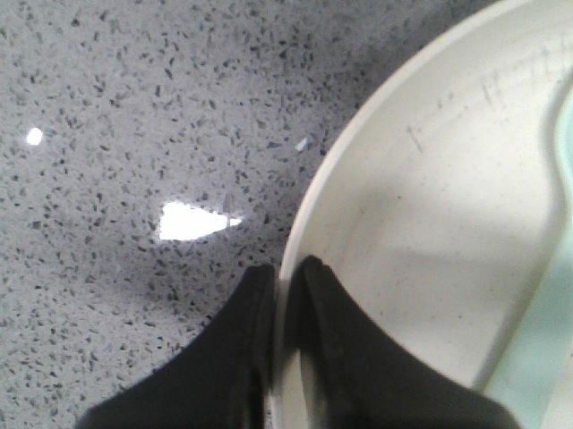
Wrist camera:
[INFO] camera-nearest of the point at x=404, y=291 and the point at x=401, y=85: the point at x=401, y=85
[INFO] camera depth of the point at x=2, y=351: 5.9 in
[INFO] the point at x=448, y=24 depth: 5.1 in
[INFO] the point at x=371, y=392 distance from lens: 2.5 in
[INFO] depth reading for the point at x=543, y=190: 5.3 in
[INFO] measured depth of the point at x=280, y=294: 4.7 in
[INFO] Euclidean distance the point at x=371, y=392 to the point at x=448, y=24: 4.2 in
